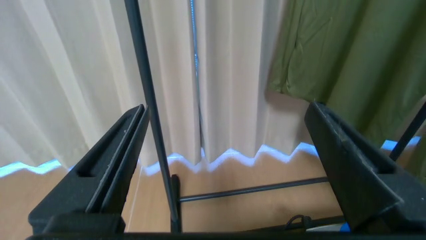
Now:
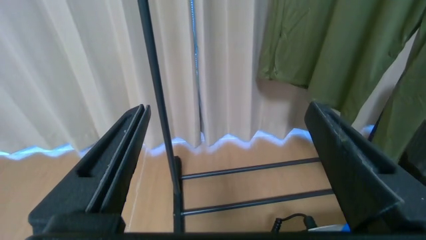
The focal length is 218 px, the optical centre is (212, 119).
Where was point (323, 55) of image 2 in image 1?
[345, 70]
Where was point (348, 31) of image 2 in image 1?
[379, 44]
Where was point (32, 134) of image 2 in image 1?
[14, 149]
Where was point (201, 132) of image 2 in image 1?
[201, 147]
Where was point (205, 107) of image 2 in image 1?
[206, 122]
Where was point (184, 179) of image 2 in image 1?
[182, 202]
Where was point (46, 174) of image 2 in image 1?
[30, 193]
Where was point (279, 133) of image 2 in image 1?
[285, 148]
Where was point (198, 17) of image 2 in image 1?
[199, 24]
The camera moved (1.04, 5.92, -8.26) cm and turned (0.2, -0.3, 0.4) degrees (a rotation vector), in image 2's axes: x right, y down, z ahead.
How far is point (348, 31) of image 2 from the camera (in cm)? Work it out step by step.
In image 1: (379, 44)
Lens distortion: small
Corrected for the turn = (379, 44) rotated by (-0.2, 0.3, -0.4) degrees = (380, 43)
Parallax in x = 380 - 348 = 32 px
Pixels from centre = 380 - 212 = 168 px
Depth = (focal length * move right - pixels from centre * move ahead) / parallax = (218 * 1.04 - 168 * (-8.26)) / 32 = (226.72 - (-1387.68)) / 32 = 1614.4 / 32 = 50.5 cm
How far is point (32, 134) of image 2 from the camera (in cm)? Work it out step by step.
In image 1: (14, 149)
Lens distortion: small
Corrected for the turn = (14, 149) rotated by (-0.2, 0.3, -0.4) degrees = (16, 151)
Parallax in y = 151 - 134 = 17 px
Pixels from centre = 151 - 119 = 32 px
Depth = (focal length * move down - pixels from centre * move ahead) / parallax = (218 * 5.92 - 32 * (-8.26)) / 17 = (1290.56 - (-264.32)) / 17 = 1554.88 / 17 = 91.5 cm
